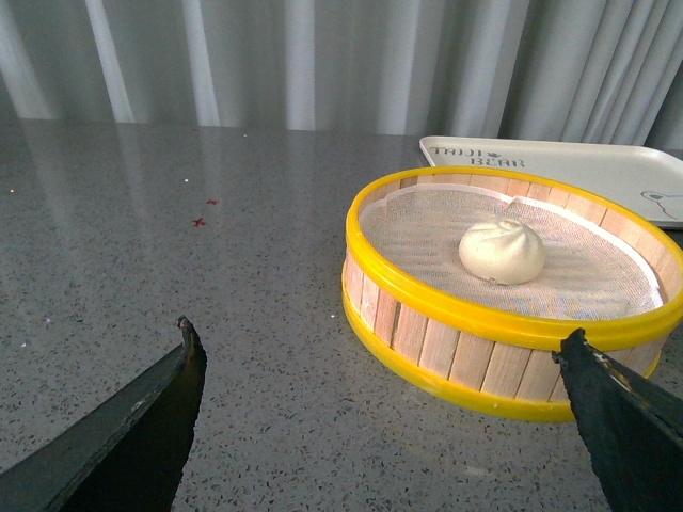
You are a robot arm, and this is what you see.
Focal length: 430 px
In gripper-forward terms, how far away is the bamboo steamer at (477, 356) from the tips, in centimeters? Roughly is fine. Digits only.
9
The bamboo steamer at (477, 356) sideways from the fingers: how far, in centimeters? Roughly is fine.
6 to the right
Up or down from the gripper's aim in the wrist cam: how far to the bamboo steamer at (477, 356), in centimeters? Roughly is fine.
8 down
